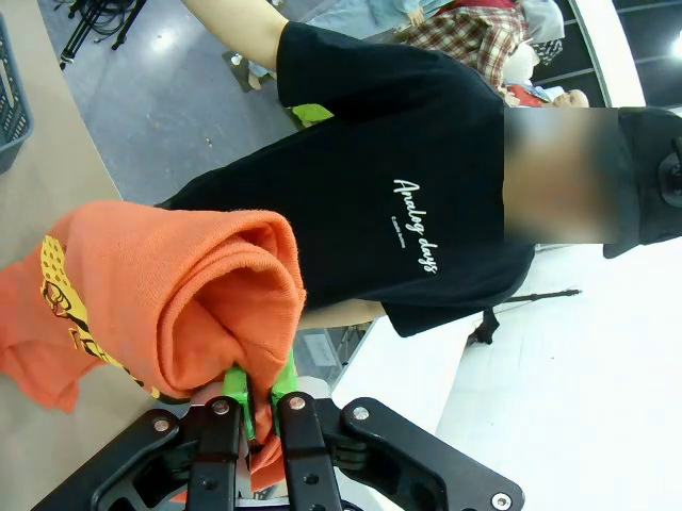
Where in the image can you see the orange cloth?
(193, 299)

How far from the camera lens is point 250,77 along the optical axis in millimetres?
1669

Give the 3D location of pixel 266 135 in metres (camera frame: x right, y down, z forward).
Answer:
(-0.315, -0.603, 1.686)

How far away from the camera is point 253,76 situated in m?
1.667

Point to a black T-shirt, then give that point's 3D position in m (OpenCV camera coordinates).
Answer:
[394,203], at (0.063, -0.068, 0.406)

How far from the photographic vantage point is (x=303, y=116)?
5.957 ft

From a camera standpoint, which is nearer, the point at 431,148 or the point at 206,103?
the point at 431,148

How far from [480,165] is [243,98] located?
1.562 metres

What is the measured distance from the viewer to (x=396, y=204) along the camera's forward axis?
16.00 inches

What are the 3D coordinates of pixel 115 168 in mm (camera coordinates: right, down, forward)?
(-846, -380, 1296)

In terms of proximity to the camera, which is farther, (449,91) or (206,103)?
(206,103)

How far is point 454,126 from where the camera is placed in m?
0.375

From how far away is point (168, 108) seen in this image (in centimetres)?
144.6

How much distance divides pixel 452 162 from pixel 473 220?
0.219ft

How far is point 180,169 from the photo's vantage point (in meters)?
1.444

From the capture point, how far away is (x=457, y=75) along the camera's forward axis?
0.371 m

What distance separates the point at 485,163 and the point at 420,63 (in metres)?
0.129

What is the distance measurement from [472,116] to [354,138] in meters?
0.130
